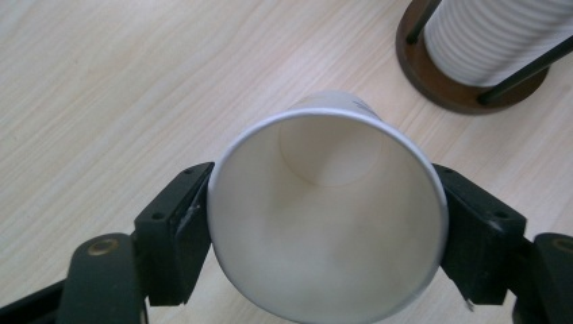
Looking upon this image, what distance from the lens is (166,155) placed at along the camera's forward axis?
7.88 inches

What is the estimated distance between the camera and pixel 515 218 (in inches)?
2.51

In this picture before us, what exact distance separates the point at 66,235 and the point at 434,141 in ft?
0.837

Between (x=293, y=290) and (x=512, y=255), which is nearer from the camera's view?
(x=512, y=255)

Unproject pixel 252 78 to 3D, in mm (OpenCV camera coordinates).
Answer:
(-25, -60, 212)

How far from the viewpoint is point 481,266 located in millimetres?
65

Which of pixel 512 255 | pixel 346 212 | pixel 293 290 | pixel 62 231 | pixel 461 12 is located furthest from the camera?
pixel 62 231

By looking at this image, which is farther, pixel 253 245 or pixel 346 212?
pixel 346 212

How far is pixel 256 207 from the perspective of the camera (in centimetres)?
10.3

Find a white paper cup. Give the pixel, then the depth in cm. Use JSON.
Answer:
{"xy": [327, 209], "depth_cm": 12.4}

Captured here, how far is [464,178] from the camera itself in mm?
83

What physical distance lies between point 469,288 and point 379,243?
29mm

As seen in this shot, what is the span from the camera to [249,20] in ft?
0.729

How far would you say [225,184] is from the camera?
8.5 cm

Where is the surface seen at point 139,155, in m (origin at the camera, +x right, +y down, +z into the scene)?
(-0.100, -0.004, 0.200)

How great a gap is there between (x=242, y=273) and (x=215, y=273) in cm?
11.2

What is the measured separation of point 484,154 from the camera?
0.669 feet

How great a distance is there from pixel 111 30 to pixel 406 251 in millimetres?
248
